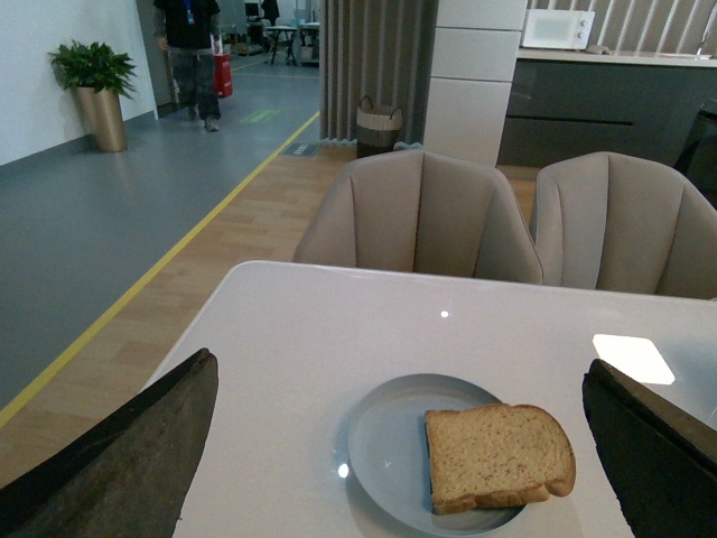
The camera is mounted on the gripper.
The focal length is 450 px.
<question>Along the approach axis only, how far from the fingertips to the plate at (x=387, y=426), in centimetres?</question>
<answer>Approximately 27.1 cm</answer>
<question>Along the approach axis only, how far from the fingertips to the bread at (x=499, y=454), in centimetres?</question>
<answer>Approximately 20.9 cm</answer>
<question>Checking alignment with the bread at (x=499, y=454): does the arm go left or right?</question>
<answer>Right</answer>
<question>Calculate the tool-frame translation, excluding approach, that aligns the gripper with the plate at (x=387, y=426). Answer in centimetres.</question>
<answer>Right 2.5 cm, then down 32.7 cm</answer>
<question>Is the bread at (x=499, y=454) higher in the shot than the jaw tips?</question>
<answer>No</answer>
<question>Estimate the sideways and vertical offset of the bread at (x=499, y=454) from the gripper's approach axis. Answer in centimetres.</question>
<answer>Right 12.9 cm, then down 29.8 cm</answer>
